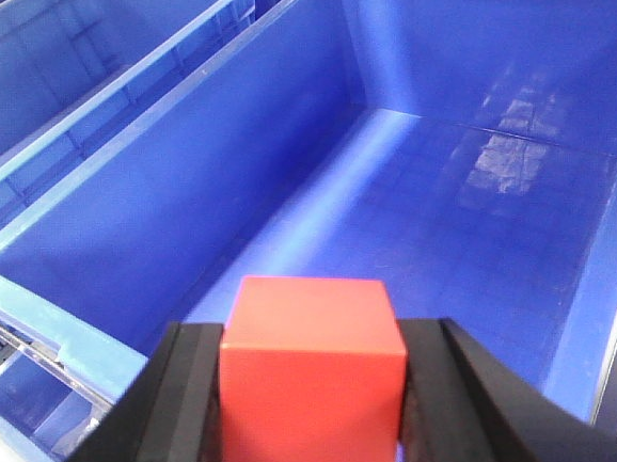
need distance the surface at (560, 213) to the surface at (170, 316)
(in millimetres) 374 mm
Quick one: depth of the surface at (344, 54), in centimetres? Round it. 63 cm or so.
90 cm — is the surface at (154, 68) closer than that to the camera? Yes.
